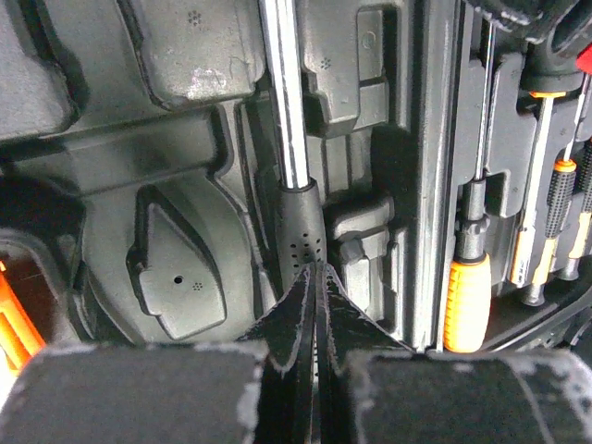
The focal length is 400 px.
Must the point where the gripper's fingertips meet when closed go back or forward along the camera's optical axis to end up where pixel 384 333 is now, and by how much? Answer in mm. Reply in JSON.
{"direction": "back", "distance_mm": 65}

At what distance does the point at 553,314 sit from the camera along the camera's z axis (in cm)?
24.3

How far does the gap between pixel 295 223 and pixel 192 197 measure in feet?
0.121

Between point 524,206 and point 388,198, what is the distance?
8.3 cm

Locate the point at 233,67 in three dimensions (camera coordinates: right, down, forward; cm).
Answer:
(-1.7, -4.2, 11.0)

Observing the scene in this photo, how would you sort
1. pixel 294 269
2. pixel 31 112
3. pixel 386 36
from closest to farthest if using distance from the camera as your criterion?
1. pixel 31 112
2. pixel 386 36
3. pixel 294 269

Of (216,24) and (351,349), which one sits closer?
(351,349)

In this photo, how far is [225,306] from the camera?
154 millimetres

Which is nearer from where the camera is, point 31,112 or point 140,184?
point 31,112

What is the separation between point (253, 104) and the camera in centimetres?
13.3

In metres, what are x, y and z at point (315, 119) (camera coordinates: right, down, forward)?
(0.007, -0.034, 0.134)

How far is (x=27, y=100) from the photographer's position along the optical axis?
3.74 inches

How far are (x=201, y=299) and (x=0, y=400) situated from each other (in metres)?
0.085

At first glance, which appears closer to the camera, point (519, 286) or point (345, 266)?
point (345, 266)

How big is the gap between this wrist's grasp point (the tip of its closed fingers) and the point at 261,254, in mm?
25

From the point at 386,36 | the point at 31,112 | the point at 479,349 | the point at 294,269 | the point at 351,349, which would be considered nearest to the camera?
the point at 351,349

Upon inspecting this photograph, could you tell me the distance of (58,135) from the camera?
0.118 meters

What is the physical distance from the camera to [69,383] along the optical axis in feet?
0.108

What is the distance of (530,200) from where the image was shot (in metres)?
0.191

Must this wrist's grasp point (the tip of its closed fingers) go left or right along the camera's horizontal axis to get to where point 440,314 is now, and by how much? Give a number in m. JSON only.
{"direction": "right", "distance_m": 0.063}

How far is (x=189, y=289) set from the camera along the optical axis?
0.465 ft

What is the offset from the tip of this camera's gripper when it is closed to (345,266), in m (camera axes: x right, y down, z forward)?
(0.013, -0.001, 0.011)

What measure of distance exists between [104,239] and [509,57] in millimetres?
163

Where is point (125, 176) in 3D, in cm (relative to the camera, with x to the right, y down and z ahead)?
(-5.4, -1.4, 13.0)

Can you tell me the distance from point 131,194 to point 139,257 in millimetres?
21

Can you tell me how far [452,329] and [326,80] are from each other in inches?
6.00

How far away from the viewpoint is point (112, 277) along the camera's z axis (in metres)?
0.141
